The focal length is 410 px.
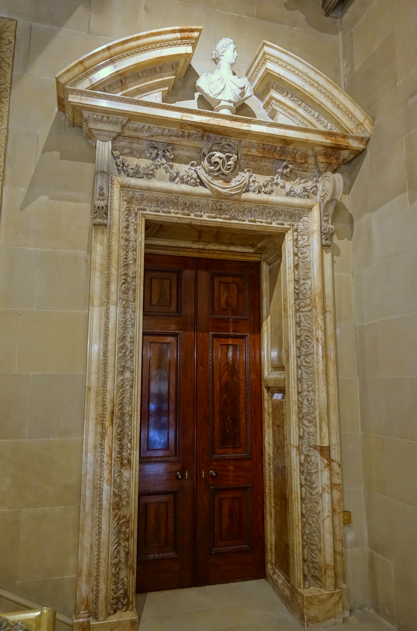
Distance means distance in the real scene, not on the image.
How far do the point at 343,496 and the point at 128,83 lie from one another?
3.14 m

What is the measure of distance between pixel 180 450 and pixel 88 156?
2171 mm

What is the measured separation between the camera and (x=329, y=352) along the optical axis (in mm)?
2883

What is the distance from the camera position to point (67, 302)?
2543mm

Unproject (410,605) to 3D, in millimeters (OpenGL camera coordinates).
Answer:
(1180, -1693, -2408)

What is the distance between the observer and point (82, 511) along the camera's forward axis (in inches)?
93.4

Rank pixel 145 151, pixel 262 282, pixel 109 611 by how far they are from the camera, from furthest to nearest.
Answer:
1. pixel 262 282
2. pixel 145 151
3. pixel 109 611

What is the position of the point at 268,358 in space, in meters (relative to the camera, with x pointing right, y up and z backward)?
(0.49, -0.35, -3.32)

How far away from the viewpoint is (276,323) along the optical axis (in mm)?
3178

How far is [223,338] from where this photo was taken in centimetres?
335

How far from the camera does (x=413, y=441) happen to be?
2451 millimetres

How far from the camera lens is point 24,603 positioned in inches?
86.6

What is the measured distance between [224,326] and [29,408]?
1.57 meters

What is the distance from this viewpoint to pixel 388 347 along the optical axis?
2.71 meters

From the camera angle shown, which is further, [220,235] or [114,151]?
[220,235]

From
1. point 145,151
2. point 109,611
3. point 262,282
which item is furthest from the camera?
point 262,282

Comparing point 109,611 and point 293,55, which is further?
point 293,55

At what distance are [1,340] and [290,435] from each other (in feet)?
6.34

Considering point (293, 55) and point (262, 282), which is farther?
point (262, 282)

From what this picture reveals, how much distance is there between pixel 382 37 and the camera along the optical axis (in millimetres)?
2926

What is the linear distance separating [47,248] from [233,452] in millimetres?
2021

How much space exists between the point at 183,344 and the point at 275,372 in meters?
0.75

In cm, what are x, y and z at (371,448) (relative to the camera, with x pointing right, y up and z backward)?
(112, -91, -283)
